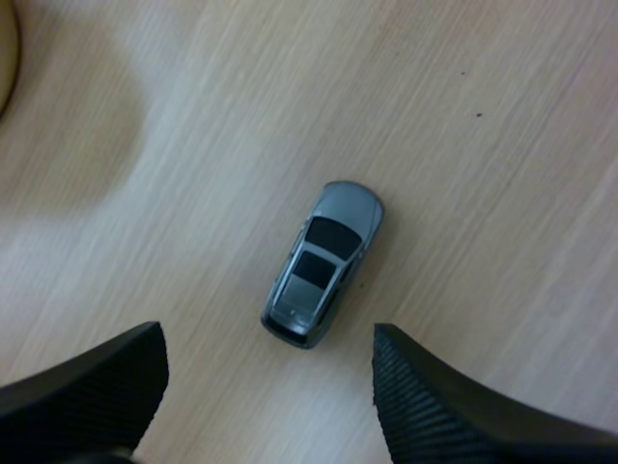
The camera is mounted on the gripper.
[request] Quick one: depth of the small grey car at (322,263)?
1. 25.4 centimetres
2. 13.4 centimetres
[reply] 2
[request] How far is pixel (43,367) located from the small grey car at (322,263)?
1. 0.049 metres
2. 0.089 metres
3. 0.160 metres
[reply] 3
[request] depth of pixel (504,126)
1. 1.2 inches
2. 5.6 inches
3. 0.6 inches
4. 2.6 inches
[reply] 2
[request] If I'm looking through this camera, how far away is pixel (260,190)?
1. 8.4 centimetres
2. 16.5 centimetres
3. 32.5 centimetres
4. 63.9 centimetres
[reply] 2
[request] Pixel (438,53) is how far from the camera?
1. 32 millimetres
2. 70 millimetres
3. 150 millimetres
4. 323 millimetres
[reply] 3
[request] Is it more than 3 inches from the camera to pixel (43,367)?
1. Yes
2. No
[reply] 1
